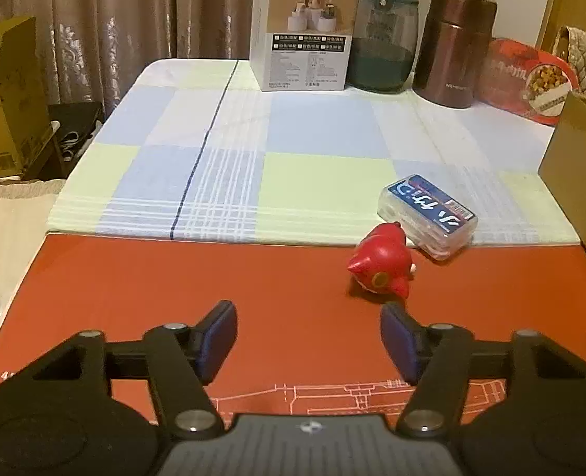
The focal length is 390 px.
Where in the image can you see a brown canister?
(459, 47)

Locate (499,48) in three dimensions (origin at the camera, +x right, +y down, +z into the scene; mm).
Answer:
(362, -330, 557)

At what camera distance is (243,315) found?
0.280m

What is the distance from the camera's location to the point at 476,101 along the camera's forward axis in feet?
2.010

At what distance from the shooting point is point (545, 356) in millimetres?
77

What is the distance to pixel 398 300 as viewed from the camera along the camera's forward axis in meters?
0.297

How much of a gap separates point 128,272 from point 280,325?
132 millimetres

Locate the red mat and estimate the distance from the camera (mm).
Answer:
(215,278), 303 mm

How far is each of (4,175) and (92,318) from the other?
3.020 ft

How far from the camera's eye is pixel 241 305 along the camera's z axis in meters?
0.285

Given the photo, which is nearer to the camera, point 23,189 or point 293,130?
point 293,130

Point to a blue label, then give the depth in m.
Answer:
[428, 208], 0.332 m

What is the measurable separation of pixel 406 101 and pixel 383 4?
160 millimetres

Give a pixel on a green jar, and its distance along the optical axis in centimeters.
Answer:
(384, 41), 52.5 centimeters

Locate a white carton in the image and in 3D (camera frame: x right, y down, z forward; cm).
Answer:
[302, 25], at (1.0, -29.7, 49.0)

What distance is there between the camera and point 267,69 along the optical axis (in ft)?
1.735

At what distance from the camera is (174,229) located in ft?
1.092

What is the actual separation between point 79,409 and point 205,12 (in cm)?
147.7

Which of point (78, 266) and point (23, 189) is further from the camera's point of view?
point (23, 189)

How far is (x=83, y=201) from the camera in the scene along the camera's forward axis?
350 millimetres

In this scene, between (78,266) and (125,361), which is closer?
(125,361)

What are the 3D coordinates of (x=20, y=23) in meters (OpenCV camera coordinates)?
(-0.732, -0.548, 0.724)

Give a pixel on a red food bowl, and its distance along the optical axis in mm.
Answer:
(527, 83), 562 mm
